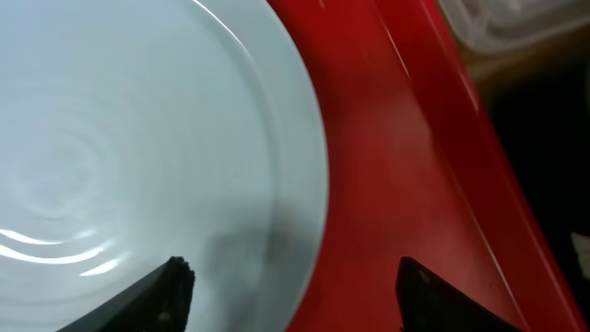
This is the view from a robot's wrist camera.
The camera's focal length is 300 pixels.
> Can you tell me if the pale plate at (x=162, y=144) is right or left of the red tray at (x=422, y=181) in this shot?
Left
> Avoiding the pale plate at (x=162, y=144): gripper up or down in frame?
Down
